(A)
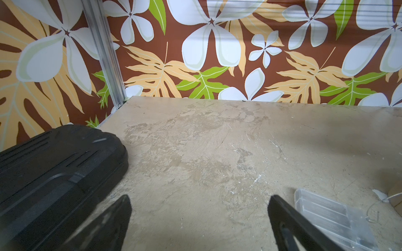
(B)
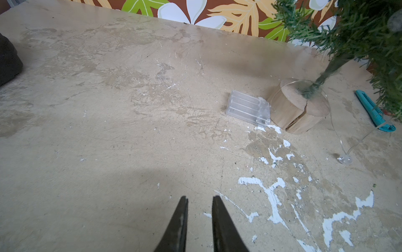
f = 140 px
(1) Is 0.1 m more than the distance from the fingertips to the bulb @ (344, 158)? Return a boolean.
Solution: False
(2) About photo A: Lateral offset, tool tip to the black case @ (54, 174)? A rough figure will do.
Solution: 0.17 m left.
